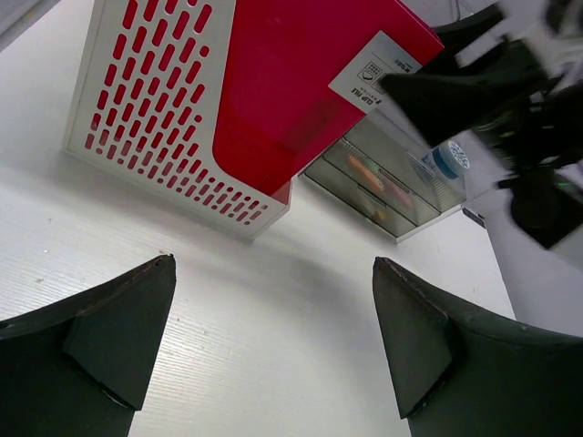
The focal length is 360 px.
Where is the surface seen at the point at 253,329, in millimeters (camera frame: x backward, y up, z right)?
(-434, -130, -38)

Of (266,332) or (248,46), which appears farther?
(266,332)

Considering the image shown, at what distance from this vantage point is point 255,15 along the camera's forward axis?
0.268m

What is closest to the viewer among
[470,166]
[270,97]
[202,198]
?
[270,97]

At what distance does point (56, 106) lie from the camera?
1.382 ft

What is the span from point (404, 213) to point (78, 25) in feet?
1.954

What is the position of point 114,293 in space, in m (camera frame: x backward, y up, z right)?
(-0.100, -0.020, -0.048)

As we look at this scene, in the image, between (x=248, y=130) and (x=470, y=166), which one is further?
(x=470, y=166)

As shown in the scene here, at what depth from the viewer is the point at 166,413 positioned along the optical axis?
337 mm

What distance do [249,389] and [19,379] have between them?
1.198 feet

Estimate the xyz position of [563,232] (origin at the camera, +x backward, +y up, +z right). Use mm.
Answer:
(-340, -10, 268)

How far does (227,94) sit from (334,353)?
359mm

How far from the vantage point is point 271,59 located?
297 mm

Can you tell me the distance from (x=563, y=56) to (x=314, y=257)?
0.371 metres

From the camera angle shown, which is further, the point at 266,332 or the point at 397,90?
the point at 266,332

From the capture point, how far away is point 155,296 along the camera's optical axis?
0.421 feet

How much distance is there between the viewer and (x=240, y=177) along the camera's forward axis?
0.411 meters

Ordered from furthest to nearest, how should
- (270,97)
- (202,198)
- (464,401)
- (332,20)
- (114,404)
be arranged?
(202,198)
(270,97)
(332,20)
(114,404)
(464,401)

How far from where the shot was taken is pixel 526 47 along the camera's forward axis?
295 mm

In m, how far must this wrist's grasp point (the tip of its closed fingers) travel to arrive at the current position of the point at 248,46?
0.213

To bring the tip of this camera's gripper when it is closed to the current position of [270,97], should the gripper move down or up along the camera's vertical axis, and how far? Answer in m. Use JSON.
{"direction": "up", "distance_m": 0.130}

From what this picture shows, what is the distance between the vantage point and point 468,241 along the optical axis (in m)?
0.904

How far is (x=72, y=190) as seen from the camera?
385mm

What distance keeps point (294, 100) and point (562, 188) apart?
0.266 metres

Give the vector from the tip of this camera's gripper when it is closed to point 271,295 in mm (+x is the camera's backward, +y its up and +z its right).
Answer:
(-323, -80, -11)

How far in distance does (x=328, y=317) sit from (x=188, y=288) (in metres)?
0.210

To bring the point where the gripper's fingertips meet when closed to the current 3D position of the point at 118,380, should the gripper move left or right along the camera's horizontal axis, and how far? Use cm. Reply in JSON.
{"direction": "left", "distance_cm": 4.2}
